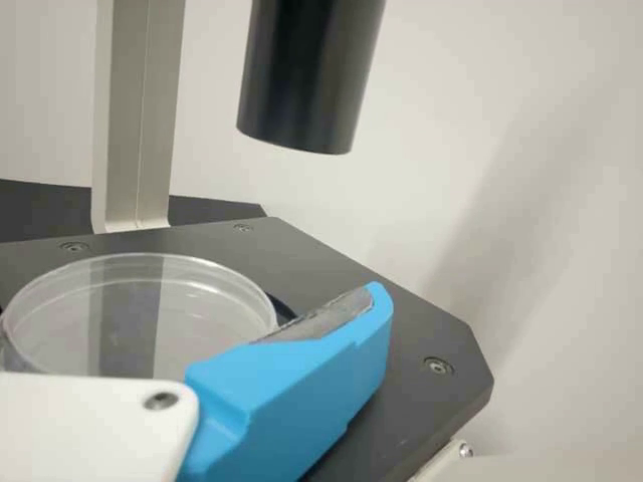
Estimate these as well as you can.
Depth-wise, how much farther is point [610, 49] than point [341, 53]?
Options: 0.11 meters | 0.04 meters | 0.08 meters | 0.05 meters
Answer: 0.11 meters
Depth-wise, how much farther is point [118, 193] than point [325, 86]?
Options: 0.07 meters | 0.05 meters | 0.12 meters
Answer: 0.12 meters
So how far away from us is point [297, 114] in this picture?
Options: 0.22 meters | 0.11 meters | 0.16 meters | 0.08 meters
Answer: 0.16 meters
